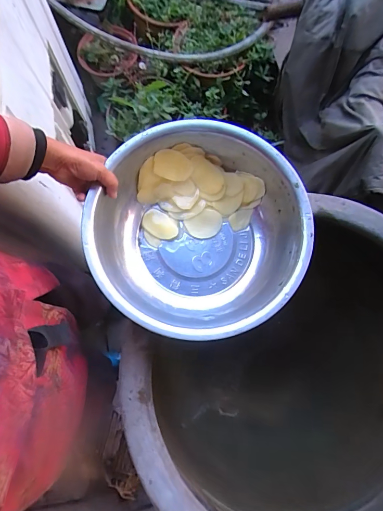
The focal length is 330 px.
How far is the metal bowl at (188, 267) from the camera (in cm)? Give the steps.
Edge pixels: (80, 230), (313, 230)
Physical size ~ 38.8 cm
Apparent size = 313 - 80 = 233 px
Distance from the camera = focal length * physical size / apparent size = 330 * 38.8 / 233 = 55.0 cm
